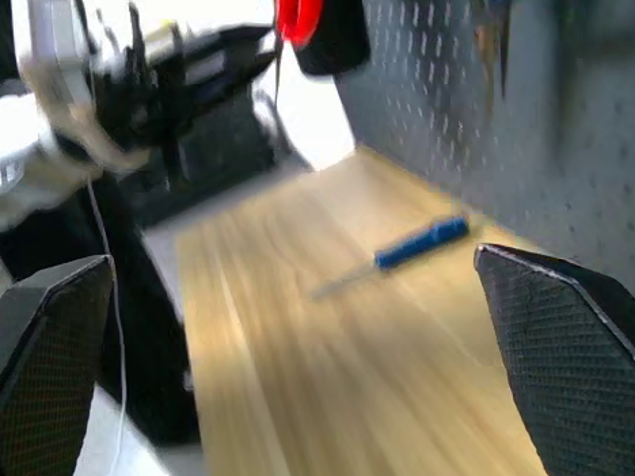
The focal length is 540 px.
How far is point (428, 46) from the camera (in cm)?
42.9
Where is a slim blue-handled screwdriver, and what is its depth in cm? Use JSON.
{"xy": [443, 232], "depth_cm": 46.5}
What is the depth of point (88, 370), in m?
0.088
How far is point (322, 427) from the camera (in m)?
0.349
